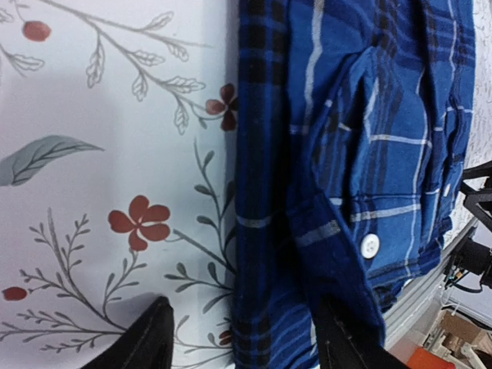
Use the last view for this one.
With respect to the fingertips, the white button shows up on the right side of the frame.
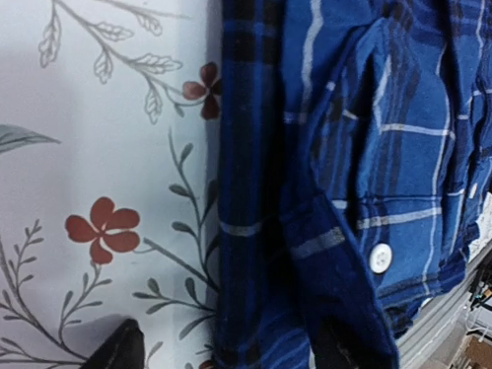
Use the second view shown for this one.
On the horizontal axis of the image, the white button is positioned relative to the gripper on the right.
